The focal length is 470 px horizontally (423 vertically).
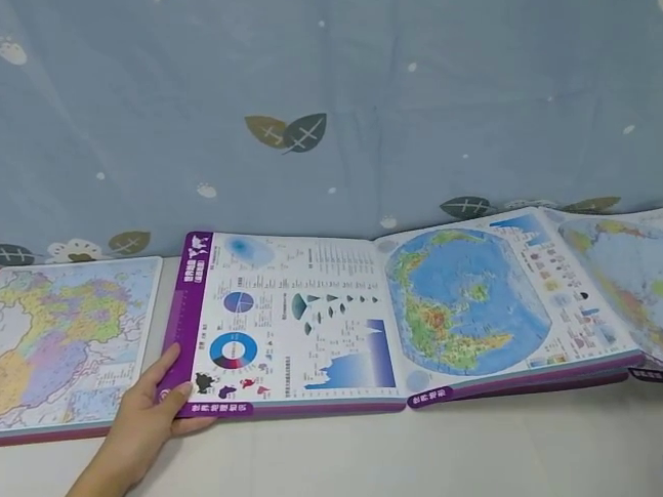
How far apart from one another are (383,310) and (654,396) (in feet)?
0.956

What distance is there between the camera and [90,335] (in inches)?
21.83

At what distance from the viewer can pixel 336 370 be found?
0.503 meters

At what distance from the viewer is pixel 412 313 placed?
552 millimetres

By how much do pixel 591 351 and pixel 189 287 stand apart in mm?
439

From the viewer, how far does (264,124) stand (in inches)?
20.73

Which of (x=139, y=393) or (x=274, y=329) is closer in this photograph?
(x=139, y=393)

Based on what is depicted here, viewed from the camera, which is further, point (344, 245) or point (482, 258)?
point (344, 245)

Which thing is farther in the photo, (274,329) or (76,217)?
(76,217)

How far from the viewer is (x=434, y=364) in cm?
49.2

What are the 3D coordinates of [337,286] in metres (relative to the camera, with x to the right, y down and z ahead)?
(0.008, 0.053, 0.596)

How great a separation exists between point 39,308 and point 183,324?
0.211 meters

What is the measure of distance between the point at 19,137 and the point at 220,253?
0.258 m

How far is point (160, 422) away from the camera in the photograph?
1.380ft

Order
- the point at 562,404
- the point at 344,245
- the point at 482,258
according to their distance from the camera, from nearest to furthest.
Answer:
the point at 562,404 → the point at 482,258 → the point at 344,245

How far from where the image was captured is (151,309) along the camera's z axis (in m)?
0.583

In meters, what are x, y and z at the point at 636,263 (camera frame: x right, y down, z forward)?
(0.375, 0.020, 0.590)

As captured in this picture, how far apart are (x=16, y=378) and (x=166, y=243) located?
251mm

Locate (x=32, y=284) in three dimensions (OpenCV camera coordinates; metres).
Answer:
(-0.399, 0.053, 0.622)

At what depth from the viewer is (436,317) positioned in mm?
533

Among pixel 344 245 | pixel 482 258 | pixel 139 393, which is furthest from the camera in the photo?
pixel 344 245

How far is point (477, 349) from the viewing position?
1.598 ft

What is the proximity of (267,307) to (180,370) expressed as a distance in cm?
13.1
